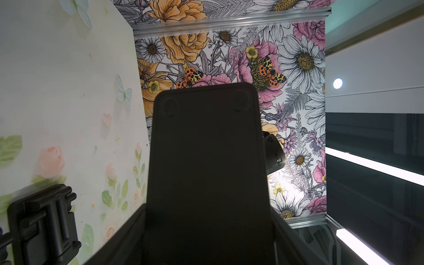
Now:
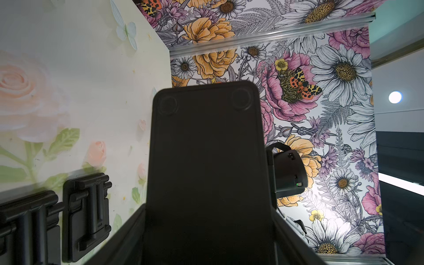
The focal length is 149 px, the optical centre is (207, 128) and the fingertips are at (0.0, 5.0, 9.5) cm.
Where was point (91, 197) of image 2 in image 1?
[50, 217]
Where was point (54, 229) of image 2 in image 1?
out of view
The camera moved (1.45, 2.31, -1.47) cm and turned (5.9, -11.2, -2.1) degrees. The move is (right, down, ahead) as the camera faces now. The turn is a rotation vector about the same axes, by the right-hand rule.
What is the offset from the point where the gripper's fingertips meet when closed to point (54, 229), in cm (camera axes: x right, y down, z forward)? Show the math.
Match in image 1: out of view, so can't triangulate
Estimated depth ~ 20.0 cm
Right of the camera ~ -20.6 cm
Down from the camera ~ 12.8 cm
Offset = (right, down, depth) - fingertips = (-20.6, 12.8, 20.0) - (0.0, 5.0, 9.5) = (-20.6, 7.8, 10.5) cm
Would closing now pinch that exact spot? no
